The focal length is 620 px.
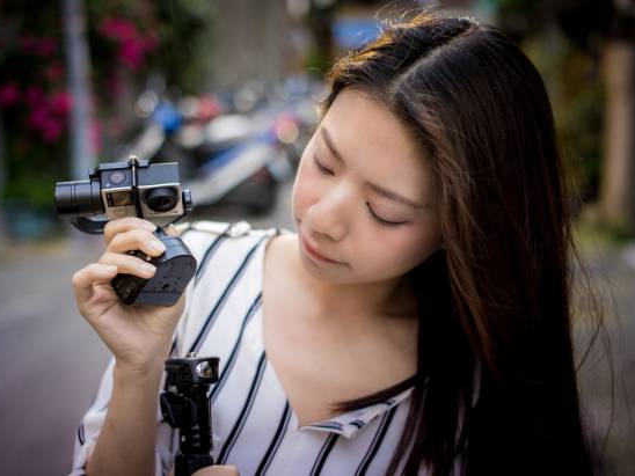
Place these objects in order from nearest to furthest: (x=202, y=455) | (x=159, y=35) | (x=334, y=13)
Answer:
(x=202, y=455), (x=159, y=35), (x=334, y=13)

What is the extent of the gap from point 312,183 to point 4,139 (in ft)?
20.3

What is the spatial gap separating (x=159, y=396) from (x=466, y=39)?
0.95m

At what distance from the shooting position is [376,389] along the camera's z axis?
147cm

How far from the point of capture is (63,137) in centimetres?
659

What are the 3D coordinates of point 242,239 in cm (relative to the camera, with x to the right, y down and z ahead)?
(-19, 0, 159)

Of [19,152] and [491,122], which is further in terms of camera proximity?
[19,152]

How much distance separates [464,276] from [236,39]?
1970cm

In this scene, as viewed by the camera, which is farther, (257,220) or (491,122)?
(257,220)

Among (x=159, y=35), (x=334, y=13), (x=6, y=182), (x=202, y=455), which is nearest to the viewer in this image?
(x=202, y=455)

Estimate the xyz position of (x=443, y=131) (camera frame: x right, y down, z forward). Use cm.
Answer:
(25, -21, 124)

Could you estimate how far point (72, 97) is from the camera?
19.5 feet

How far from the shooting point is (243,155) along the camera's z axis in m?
7.21

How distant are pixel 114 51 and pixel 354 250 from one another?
642 centimetres

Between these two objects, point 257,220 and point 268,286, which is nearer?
point 268,286

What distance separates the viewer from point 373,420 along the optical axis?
1399 millimetres

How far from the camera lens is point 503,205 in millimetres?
1333

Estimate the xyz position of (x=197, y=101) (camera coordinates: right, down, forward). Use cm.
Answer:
(-169, -192, 869)

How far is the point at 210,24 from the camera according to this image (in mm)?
9161

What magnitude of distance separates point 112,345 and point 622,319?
13.0ft

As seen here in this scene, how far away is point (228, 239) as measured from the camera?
5.16 feet

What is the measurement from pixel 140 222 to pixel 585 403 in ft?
4.40

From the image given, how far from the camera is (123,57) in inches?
274
